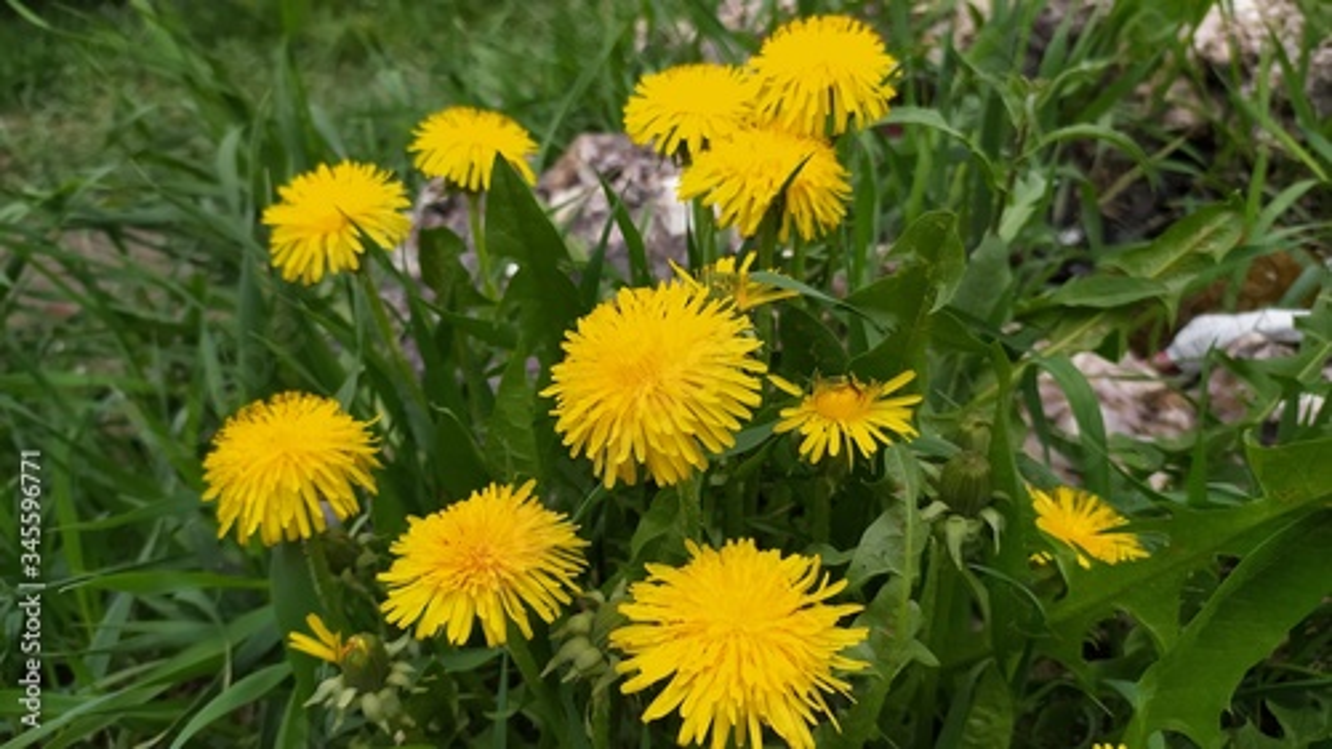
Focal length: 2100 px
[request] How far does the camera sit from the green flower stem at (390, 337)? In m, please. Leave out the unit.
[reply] 0.518
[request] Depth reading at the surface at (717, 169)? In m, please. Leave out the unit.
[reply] 0.448
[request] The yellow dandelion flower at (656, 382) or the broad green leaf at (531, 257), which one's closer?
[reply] yellow dandelion flower
